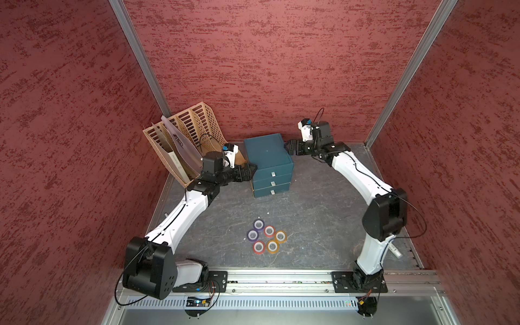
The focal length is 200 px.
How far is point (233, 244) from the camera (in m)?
0.849
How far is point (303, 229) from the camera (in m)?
0.891
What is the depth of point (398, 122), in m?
1.006
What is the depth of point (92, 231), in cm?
63.8
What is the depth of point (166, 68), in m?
0.911
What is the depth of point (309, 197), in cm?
100.1
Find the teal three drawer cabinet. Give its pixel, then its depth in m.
(272, 175), 0.850 m
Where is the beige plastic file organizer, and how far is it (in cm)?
(182, 143), 107.1 cm
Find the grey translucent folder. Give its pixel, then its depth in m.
(193, 157), 1.148 m
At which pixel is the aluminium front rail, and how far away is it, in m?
(265, 283), 0.768 m
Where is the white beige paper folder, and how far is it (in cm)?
(169, 149), 78.6 cm
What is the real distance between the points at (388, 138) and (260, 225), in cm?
83.5
